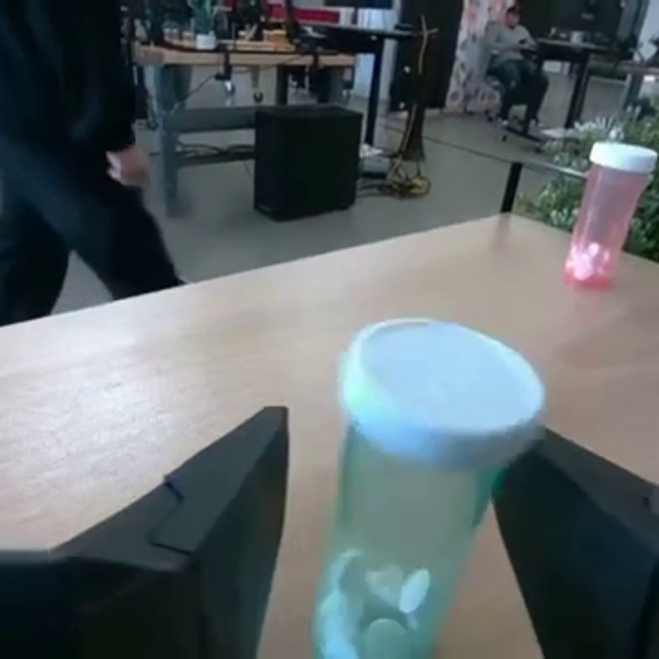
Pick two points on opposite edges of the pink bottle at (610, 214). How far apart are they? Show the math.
Real size ≈ 2.2 cm
Endpoints: (579, 208), (629, 219)
Apparent size = √((629 - 579)² + (219 - 208)²) = 51 px
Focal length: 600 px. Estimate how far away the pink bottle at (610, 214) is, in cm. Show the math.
Distance = focal length · real size / apparent size = 600 · 2.2 / 51 = 25.9 cm
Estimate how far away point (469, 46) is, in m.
5.105
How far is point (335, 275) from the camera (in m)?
0.256
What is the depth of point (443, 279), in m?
0.262
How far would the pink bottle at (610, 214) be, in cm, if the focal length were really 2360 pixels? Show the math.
Distance = focal length · real size / apparent size = 2360 · 2.2 / 51 = 101.8 cm
